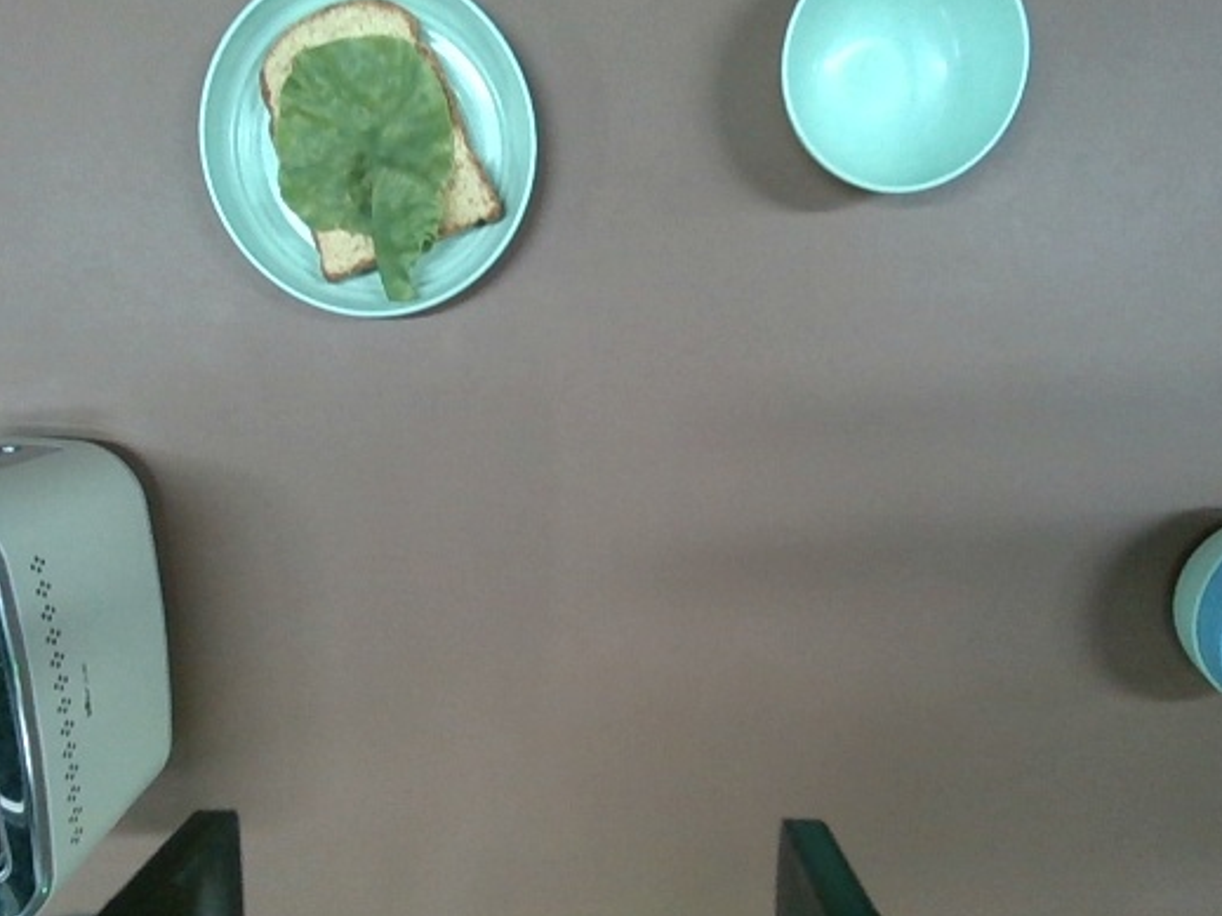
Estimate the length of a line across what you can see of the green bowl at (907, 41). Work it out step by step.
Physical size ≈ 13.2 cm
Edges: (782, 70), (1027, 70)
Size in the image = 1027 - 782 = 245 px
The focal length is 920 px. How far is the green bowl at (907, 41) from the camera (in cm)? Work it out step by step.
Distance from the camera = focal length * physical size / size in the image = 920 * 13.2 / 245 = 49.6 cm
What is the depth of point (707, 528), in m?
0.610
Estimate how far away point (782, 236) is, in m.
0.566
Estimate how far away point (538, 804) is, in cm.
65.9
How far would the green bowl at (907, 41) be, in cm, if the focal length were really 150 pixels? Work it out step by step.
Distance from the camera = focal length * physical size / size in the image = 150 * 13.2 / 245 = 8.1 cm
